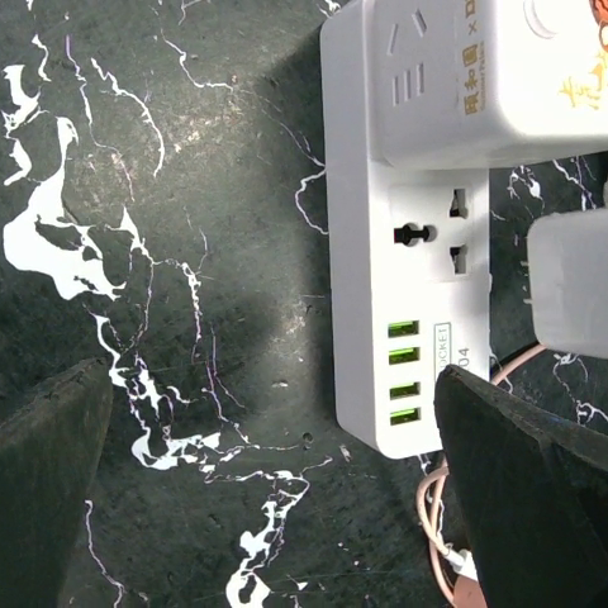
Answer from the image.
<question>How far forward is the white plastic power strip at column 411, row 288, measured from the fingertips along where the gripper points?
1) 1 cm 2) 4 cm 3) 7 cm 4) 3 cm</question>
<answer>2</answer>
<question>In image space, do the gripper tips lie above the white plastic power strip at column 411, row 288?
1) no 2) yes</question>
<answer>1</answer>
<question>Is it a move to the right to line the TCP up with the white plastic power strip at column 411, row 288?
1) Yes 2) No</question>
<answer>1</answer>
